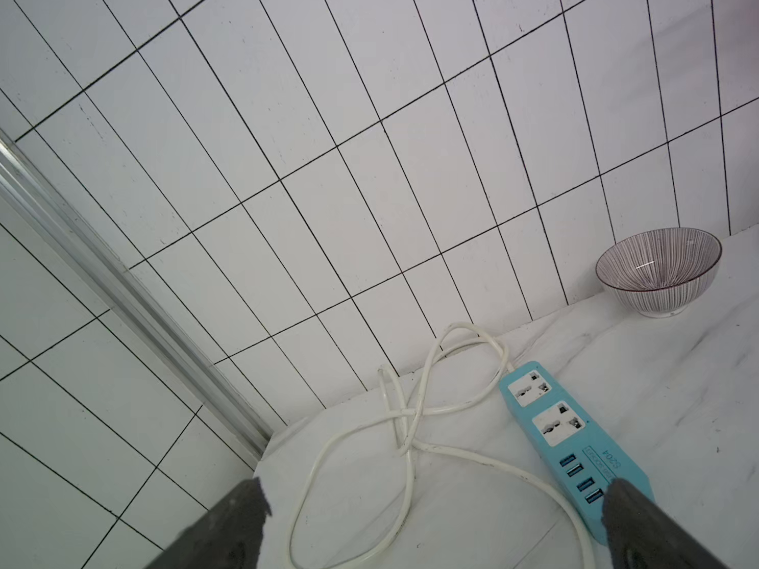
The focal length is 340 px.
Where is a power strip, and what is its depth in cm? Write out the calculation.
Pixel: (580, 452)
Endpoints: (547, 465), (601, 428)
Size in the image = √((601 - 547)² + (465 - 428)²) = 65 px
Actual size ≈ 4.9 cm
Depth = focal length × actual size / size in the image = 340 × 4.9 / 65 = 25.6 cm
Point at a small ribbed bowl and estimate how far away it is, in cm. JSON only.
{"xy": [658, 269], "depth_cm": 38.5}
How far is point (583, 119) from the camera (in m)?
0.368
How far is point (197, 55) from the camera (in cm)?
34.5
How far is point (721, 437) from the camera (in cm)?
24.8
